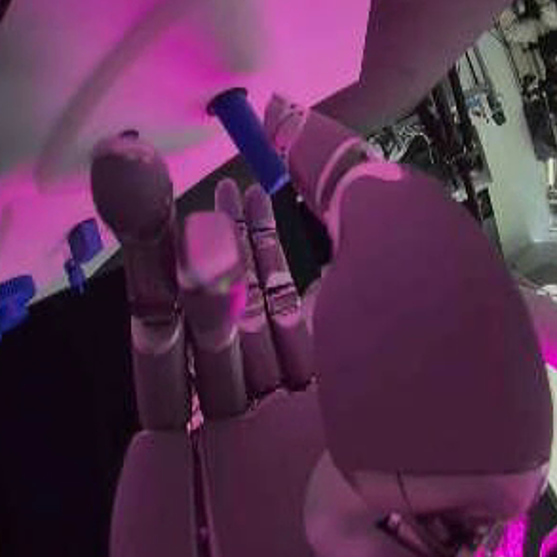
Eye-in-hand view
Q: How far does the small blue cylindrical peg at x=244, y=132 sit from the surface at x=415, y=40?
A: 0.159 m.
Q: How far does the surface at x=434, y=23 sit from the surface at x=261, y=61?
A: 0.141 m.
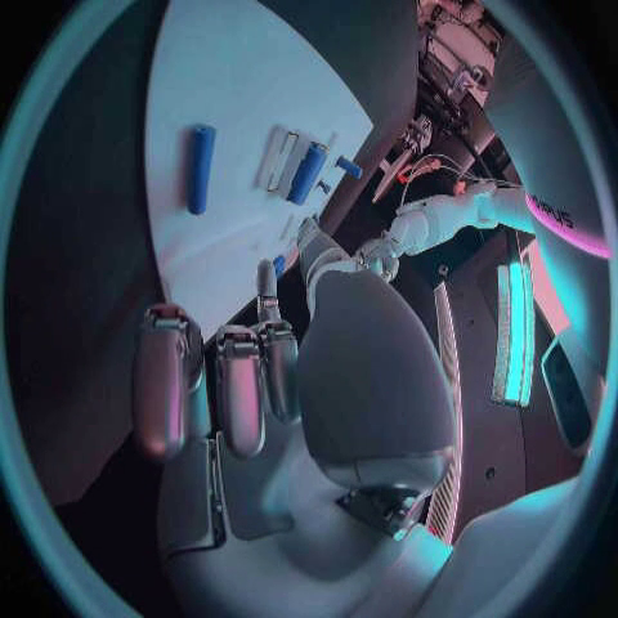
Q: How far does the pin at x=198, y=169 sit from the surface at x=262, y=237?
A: 0.168 m.
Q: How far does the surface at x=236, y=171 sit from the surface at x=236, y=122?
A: 0.037 m.
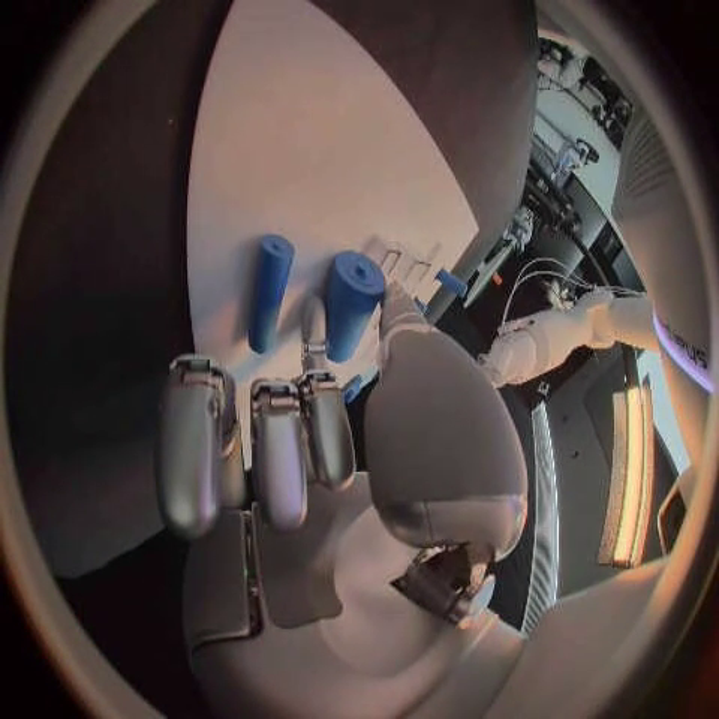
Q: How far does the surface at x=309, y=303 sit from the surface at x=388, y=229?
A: 0.069 m.
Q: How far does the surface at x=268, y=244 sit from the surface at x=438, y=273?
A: 0.247 m.
